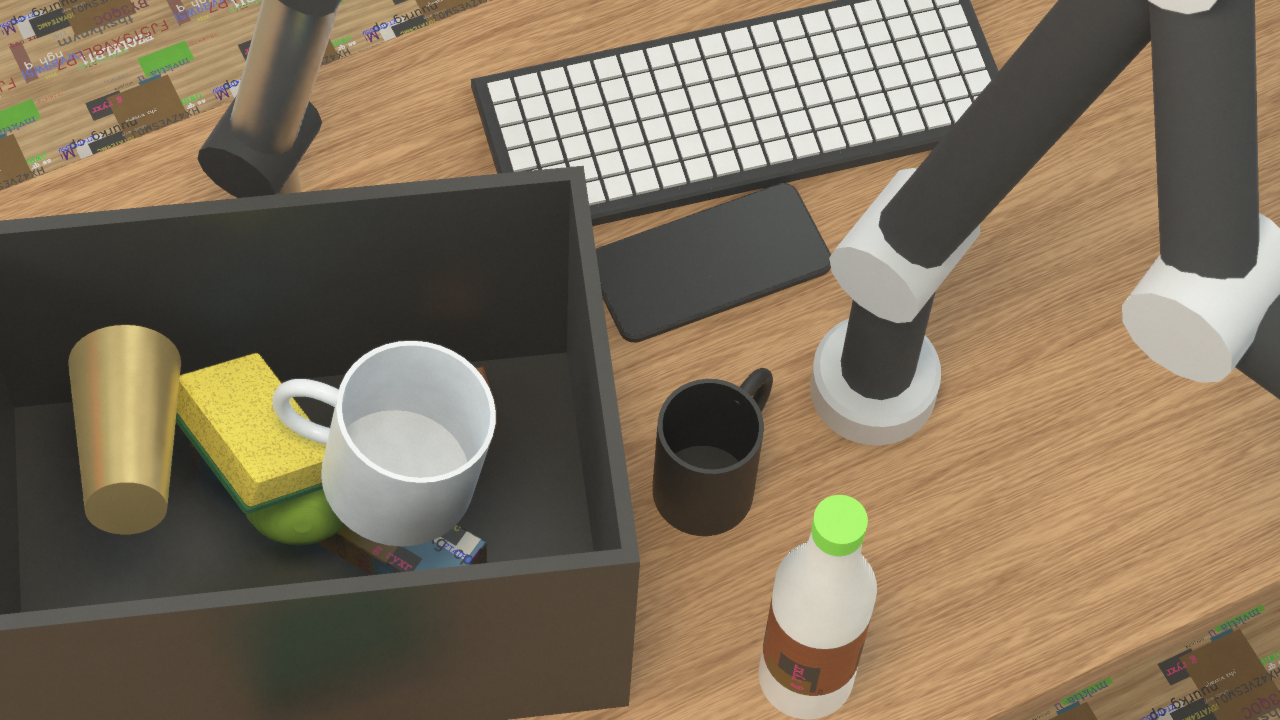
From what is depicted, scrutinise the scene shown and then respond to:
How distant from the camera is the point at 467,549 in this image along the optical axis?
1788mm

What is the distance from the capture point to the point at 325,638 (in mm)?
1628

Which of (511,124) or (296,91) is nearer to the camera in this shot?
(296,91)

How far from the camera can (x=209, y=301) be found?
1.78m

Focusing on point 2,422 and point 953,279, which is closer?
point 2,422

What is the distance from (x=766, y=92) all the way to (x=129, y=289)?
48.4 cm

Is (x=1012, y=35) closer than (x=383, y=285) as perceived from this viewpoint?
No

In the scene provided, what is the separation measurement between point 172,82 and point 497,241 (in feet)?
3.80

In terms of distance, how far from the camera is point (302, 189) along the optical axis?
76.90 inches

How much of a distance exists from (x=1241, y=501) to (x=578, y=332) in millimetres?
453

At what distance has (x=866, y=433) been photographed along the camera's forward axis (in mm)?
1857

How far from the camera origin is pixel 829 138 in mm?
1966

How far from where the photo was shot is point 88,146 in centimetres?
279.6

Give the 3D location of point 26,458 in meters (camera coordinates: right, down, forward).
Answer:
(-0.395, 0.063, 1.848)

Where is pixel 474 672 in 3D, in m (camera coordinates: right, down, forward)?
(-0.098, 0.185, 1.702)

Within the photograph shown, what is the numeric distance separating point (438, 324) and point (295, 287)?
0.356 ft

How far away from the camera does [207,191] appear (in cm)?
195.0

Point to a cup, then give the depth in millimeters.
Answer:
[125,424], 1628 millimeters

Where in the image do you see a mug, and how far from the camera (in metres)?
(709, 441), 1.861 metres
